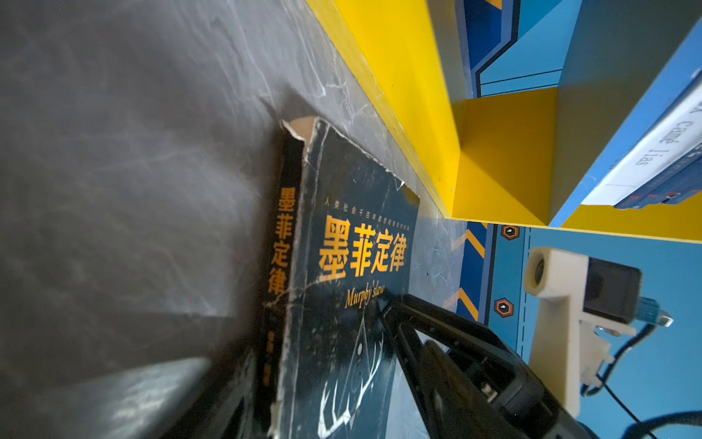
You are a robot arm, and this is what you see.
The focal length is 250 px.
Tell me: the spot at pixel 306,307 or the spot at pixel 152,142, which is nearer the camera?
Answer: spot at pixel 152,142
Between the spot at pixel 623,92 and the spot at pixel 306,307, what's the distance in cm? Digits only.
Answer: 20.8
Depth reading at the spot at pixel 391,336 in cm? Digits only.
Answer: 16.8
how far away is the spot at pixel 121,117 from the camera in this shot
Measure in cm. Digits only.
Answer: 6.1
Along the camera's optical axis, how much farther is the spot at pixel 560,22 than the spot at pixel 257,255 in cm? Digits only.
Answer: 30.9
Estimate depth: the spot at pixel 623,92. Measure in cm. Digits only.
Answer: 14.2
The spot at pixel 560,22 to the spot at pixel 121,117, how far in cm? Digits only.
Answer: 61.1
